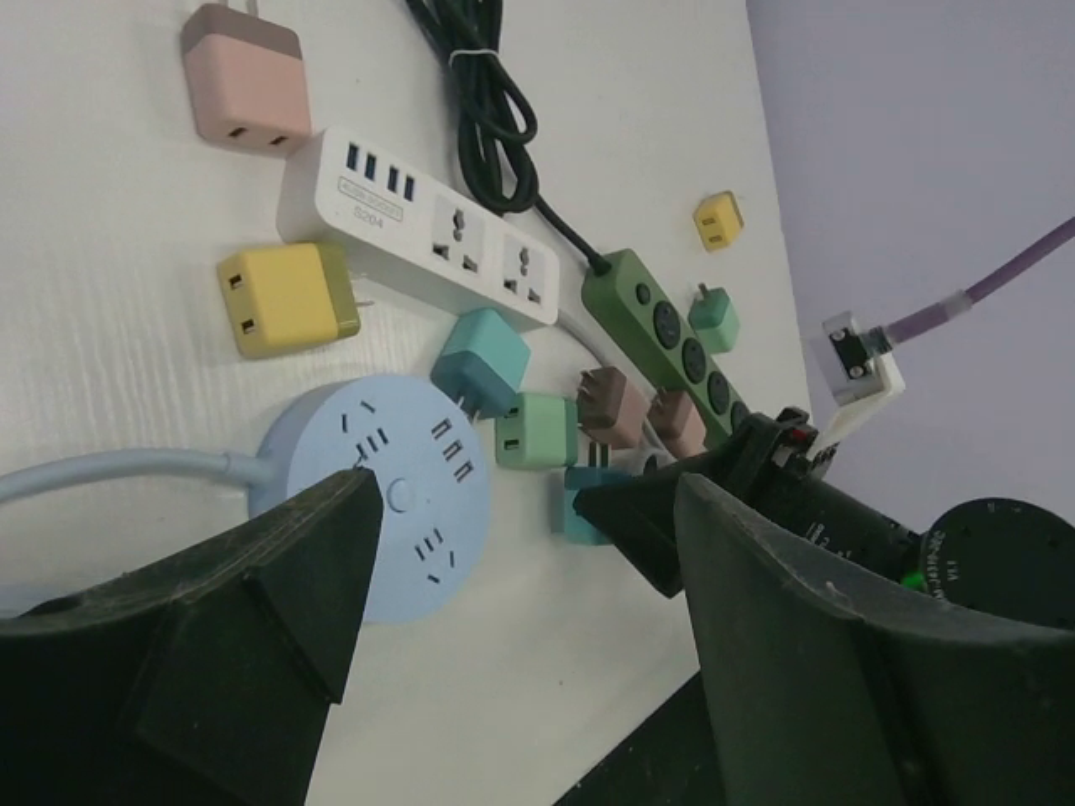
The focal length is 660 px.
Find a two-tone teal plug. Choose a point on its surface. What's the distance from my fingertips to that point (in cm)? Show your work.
Where the fingertips would meet: pixel (524, 480), depth ~ 15.0 cm
Two-tone teal plug: pixel (479, 370), depth ~ 33.2 cm
Forward = object depth - fingertip depth = 33.2 - 15.0 = 18.2 cm
Right of the fingertips ~ -2.8 cm
Down from the fingertips ~ -3.6 cm
Straight-line distance = sqrt(forward**2 + right**2 + down**2) = sqrt(18.2**2 + (-2.8)**2 + (-3.6)**2) = 18.8 cm
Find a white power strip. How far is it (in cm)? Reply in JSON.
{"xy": [353, 193], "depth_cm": 28.0}
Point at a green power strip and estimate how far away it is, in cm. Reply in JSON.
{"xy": [625, 298], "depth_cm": 44.5}
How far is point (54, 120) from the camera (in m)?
0.225
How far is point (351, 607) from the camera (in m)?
0.128
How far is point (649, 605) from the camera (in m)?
0.479
